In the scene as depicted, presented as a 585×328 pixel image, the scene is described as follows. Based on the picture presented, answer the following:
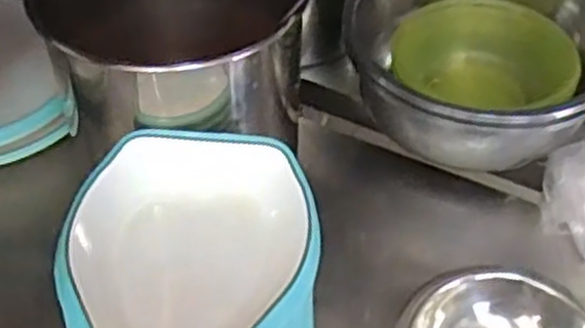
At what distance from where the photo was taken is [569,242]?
28.68 inches

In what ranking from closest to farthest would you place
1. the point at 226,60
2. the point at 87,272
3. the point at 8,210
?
the point at 87,272 → the point at 226,60 → the point at 8,210

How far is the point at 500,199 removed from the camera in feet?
2.569

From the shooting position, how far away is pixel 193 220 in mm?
560

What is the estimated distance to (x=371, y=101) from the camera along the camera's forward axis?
778mm

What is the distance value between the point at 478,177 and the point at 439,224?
2.61 inches

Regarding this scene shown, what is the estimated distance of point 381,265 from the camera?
72.5 centimetres

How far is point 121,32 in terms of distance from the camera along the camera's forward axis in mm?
685

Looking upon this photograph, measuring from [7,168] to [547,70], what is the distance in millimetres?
542

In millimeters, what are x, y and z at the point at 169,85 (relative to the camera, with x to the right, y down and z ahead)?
(-96, -61, 614)

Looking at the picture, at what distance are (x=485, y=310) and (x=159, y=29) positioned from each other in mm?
368

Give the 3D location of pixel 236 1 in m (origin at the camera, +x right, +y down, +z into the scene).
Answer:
(-0.050, -0.144, 0.697)

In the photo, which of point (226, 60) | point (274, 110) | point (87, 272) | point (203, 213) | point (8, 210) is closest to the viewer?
point (87, 272)

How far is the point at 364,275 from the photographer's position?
2.300ft

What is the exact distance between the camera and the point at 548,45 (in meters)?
0.776

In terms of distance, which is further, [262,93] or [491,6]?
[491,6]

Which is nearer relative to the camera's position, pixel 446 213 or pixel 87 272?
pixel 87 272

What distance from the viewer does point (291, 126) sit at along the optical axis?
730 mm

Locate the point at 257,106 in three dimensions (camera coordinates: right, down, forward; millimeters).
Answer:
(-30, -49, 669)

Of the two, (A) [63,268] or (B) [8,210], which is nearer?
(A) [63,268]

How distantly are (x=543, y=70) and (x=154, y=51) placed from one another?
38.4 centimetres

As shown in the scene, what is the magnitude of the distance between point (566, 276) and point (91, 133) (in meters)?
0.451

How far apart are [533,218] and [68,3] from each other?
0.473m
